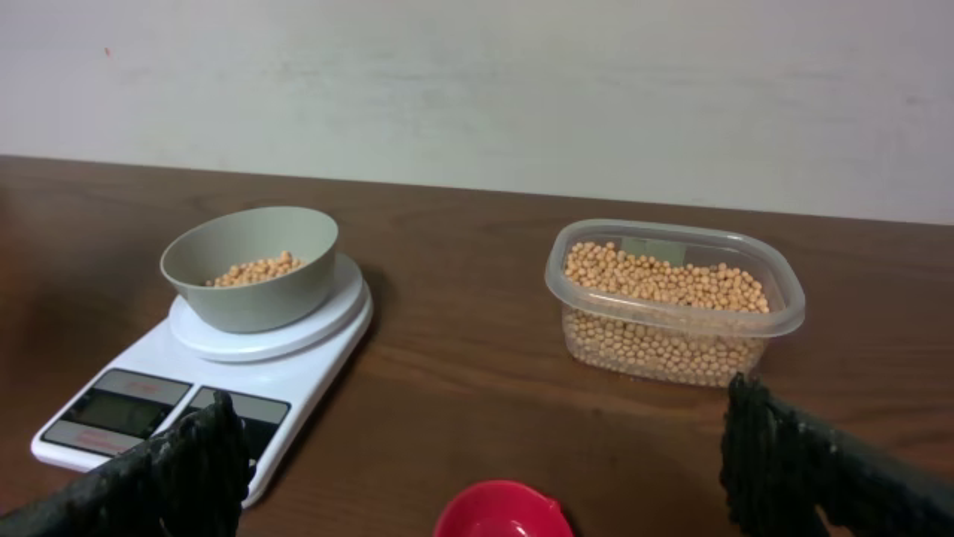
Which is nearer to the fingers' tips: the scale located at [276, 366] or the bowl located at [243, 237]?
[A] the bowl
[B] the scale
[B]
